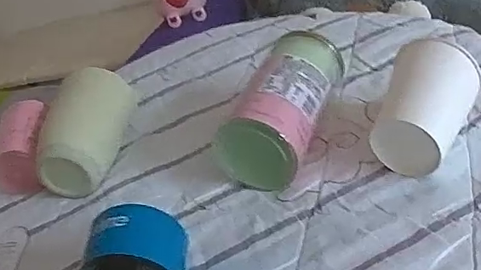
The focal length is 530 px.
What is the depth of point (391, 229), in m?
0.324
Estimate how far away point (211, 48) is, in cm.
59.8
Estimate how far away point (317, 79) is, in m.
0.398
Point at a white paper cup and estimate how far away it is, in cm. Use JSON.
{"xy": [424, 107], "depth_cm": 32.8}
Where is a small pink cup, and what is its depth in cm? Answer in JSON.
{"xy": [17, 145], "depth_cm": 44.6}
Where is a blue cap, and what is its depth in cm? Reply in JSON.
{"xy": [140, 238], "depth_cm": 29.9}
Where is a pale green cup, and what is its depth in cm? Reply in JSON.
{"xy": [85, 131], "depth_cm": 42.5}
